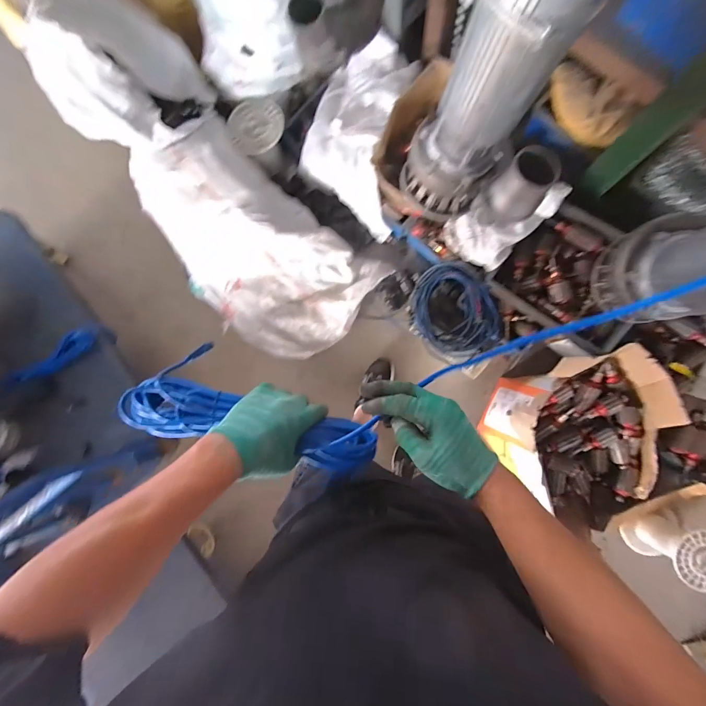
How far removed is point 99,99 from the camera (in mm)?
1065

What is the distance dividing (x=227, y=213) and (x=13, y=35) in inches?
43.82

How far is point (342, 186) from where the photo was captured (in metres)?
1.299

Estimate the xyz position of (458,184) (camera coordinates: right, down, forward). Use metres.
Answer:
(0.185, -0.294, 0.600)

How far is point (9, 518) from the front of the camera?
0.954 meters

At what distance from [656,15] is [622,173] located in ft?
1.055

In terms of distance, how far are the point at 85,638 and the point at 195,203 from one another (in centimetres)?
124.6

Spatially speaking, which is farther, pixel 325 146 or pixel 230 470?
pixel 325 146

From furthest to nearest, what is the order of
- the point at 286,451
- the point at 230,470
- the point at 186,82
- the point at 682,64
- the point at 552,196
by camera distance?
the point at 186,82 → the point at 552,196 → the point at 682,64 → the point at 286,451 → the point at 230,470

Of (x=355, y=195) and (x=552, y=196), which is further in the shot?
(x=355, y=195)

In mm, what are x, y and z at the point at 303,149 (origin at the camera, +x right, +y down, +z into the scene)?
(-186, -771, 1298)

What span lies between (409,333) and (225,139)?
969mm

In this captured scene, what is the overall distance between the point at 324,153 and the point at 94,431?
1.337 metres

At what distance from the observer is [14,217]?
138.4 cm

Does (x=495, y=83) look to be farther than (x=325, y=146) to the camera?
No

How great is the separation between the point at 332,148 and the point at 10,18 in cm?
127.3

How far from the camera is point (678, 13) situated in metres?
0.673

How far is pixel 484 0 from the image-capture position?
1.247ft

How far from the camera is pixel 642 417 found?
3.601ft

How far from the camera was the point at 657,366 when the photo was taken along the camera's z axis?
3.236 ft

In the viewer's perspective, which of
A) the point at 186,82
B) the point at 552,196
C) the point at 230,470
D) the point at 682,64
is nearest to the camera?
the point at 230,470

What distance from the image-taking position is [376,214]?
1315 millimetres

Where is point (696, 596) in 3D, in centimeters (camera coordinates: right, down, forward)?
(120.4, 85.4, 120.4)
